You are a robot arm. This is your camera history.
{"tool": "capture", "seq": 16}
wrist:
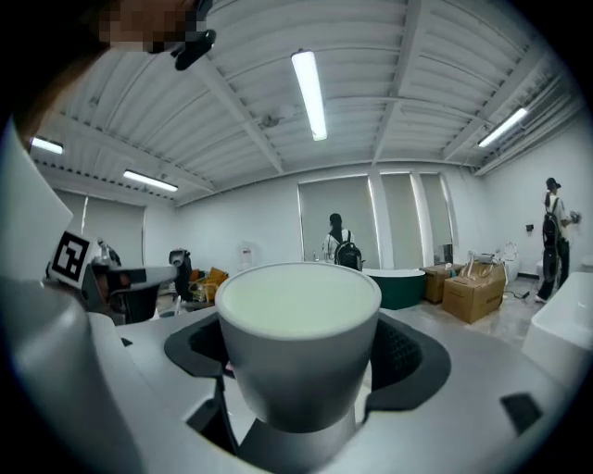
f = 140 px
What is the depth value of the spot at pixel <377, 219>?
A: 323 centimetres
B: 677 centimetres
A: 323 centimetres

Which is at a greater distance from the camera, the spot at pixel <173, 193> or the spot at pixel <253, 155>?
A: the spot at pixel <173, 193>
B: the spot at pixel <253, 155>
A: the spot at pixel <173, 193>

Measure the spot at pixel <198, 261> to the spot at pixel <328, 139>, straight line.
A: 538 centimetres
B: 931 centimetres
A: 538 centimetres

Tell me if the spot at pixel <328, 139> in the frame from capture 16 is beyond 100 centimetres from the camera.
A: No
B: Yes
B: Yes

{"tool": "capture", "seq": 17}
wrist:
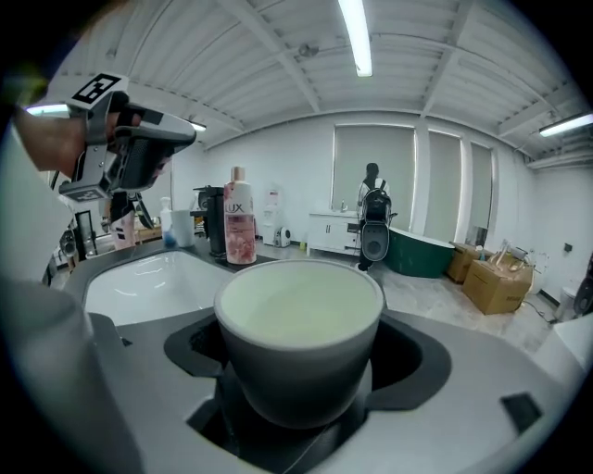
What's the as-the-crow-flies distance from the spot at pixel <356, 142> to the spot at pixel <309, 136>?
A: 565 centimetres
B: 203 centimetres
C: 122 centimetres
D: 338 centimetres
C: 122 centimetres

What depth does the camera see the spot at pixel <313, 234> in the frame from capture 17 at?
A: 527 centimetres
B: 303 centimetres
B: 303 centimetres

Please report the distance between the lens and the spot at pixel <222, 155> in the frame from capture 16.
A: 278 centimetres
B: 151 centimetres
A: 278 centimetres

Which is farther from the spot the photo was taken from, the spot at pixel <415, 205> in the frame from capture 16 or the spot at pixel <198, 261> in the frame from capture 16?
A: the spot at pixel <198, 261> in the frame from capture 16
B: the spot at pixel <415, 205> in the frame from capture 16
A: the spot at pixel <198, 261> in the frame from capture 16

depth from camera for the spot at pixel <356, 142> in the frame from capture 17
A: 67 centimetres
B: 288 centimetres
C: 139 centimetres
B: 288 centimetres

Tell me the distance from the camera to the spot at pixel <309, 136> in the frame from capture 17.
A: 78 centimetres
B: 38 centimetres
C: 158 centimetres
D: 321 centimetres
D: 321 centimetres

